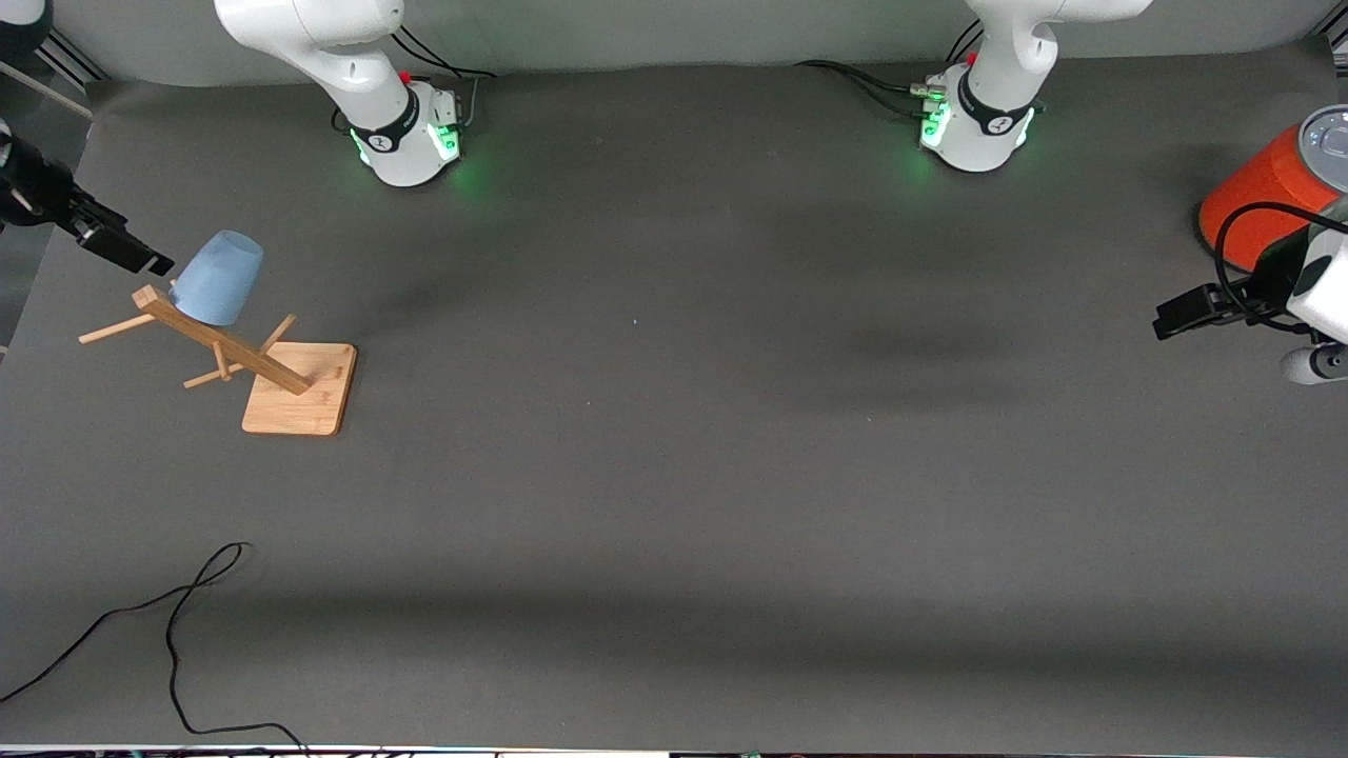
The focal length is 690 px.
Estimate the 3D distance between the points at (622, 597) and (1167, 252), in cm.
106.0
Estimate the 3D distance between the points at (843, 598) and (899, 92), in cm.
91.3
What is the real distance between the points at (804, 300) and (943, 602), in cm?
51.1
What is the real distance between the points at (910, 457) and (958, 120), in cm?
58.1
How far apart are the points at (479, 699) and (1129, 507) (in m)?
0.97
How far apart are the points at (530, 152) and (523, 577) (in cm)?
76.8
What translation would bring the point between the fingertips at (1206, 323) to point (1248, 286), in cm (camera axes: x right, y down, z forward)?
-4.1, -2.3, -10.0
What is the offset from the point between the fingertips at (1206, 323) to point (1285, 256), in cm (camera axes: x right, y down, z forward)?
-4.3, -4.3, -13.7
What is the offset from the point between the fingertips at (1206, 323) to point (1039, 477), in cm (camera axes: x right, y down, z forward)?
1.6, 20.3, 34.2
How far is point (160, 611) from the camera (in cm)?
101.7
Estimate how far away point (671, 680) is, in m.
0.96
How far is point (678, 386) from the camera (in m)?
1.11
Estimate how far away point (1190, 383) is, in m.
1.07
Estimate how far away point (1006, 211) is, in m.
1.19
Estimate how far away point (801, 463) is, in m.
1.06
